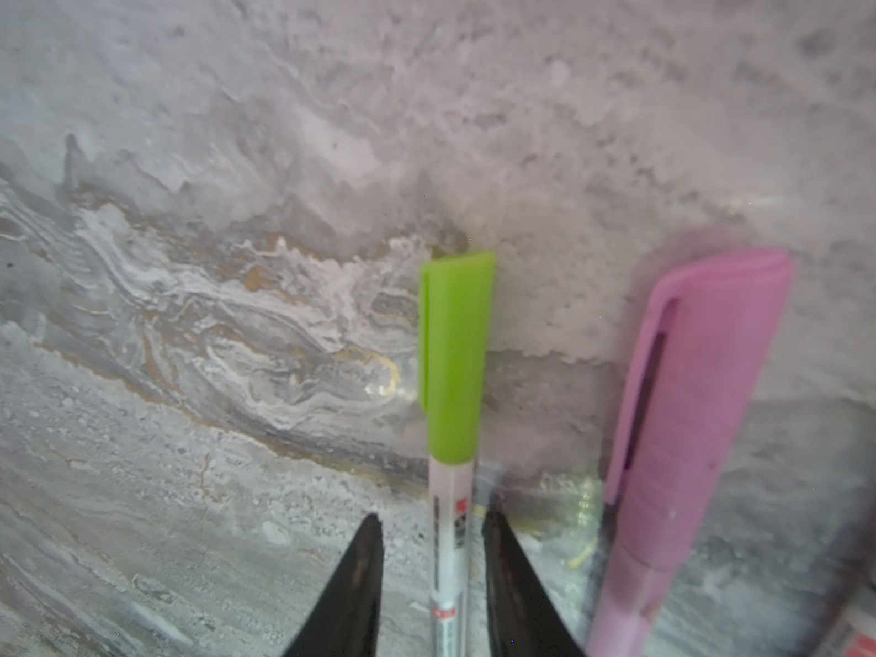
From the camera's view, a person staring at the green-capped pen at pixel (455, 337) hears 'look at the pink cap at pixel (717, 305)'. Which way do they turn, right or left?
Right.
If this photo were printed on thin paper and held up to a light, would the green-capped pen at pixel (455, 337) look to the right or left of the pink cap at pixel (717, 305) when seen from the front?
Left.
